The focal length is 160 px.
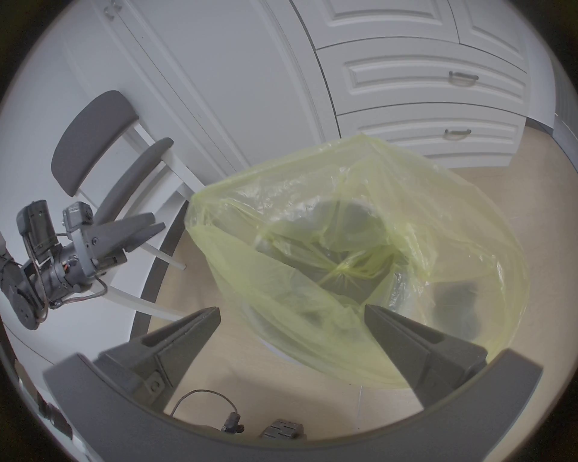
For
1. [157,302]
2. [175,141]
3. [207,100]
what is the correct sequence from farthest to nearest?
[157,302] → [175,141] → [207,100]

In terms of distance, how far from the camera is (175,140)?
45.2 centimetres

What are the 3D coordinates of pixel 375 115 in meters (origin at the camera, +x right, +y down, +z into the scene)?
(0.238, -0.319, 0.336)

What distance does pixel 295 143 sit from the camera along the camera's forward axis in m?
0.46

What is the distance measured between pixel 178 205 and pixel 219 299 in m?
0.75

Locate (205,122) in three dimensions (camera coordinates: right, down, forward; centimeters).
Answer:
(-27.0, -35.1, 40.4)

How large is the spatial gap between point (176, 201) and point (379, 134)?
1136 millimetres

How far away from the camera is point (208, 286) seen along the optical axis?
1.842ft

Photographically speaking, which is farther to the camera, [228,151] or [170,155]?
[228,151]

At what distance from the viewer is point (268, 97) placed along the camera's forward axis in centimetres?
34.1

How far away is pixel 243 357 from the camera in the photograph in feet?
1.19

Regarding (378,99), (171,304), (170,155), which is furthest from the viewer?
(171,304)

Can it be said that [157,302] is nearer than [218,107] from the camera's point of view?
No

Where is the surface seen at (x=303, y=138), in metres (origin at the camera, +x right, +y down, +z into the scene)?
(0.046, -0.287, 0.438)

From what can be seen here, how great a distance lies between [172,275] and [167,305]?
0.17m

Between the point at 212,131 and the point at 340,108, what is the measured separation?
40.3 cm

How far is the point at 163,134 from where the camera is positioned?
16.79 inches

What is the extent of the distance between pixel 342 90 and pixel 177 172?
0.43 metres

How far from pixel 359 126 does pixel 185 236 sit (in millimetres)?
1033

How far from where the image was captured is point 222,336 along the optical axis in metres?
0.42

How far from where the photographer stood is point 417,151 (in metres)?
0.39

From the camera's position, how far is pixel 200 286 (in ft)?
1.90

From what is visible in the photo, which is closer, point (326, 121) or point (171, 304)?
point (326, 121)
